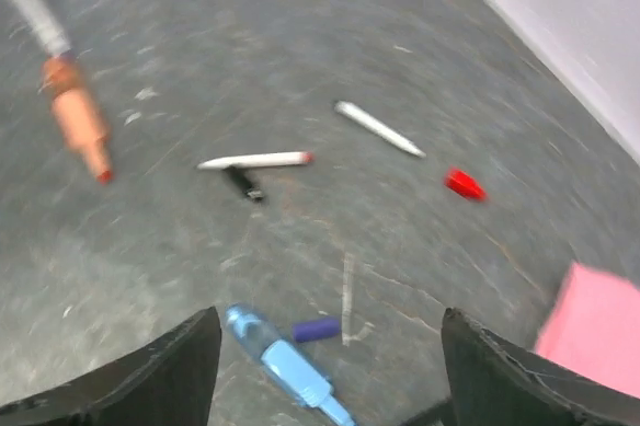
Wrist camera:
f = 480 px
(1) Which direction, right or left in the image, do you nudge the blue marker at (301, 380) to move it farther from the orange marker at (84, 130)?
[A] left
[B] right
Solution: [B] right
(2) From the camera's spot, on which side of the orange marker at (84, 130) should I tell someone to look for the blue marker at (301, 380), right or left?
[A] right
[B] left
Solution: [A] right
(3) Taking image rows numbered from the bottom, is the row of the orange marker at (84, 130) minus the row of the blue marker at (301, 380) positive or negative?
[A] negative
[B] positive
Solution: [B] positive
